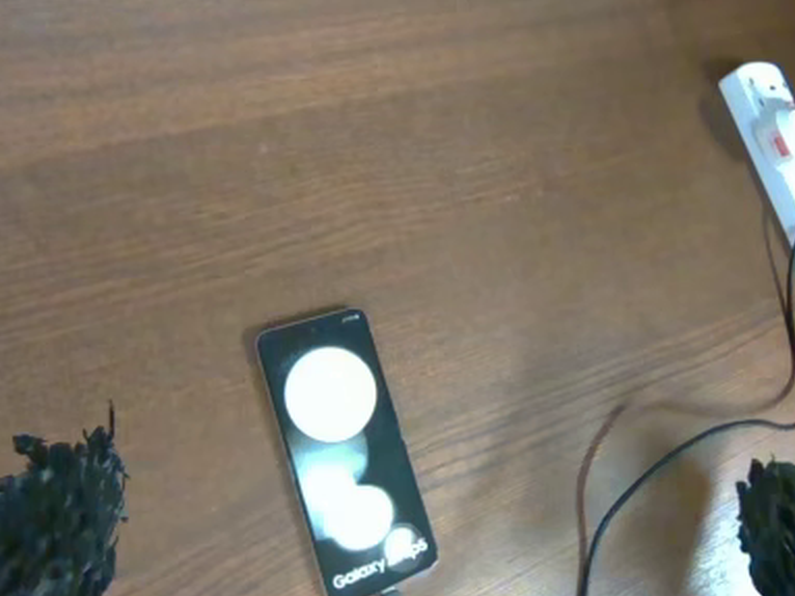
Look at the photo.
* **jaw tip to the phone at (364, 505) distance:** 33.1 cm
